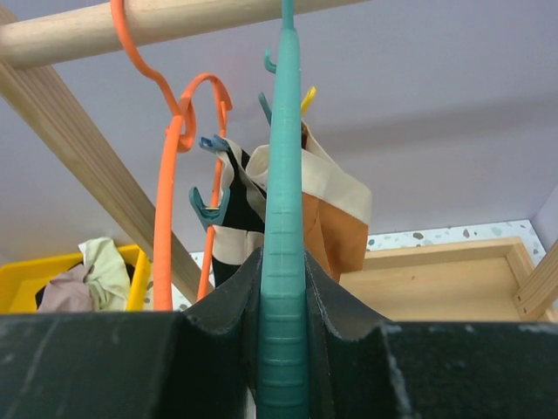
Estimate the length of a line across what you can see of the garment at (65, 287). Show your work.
Real span ~ 7.8 cm
Opposite edges: (45, 288), (88, 287)
Span in pixels = sqrt((88 - 45)**2 + (288 - 287)**2) = 43 px
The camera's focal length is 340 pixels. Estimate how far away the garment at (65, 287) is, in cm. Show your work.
Depth = focal length * real span / span in pixels = 340 * 7.8 / 43 = 61.7 cm
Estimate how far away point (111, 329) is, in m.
0.033
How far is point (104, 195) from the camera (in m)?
0.319
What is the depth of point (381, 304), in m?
0.645
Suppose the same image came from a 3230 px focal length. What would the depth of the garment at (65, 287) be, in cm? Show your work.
Depth = focal length * real span / span in pixels = 3230 * 7.8 / 43 = 585.9 cm
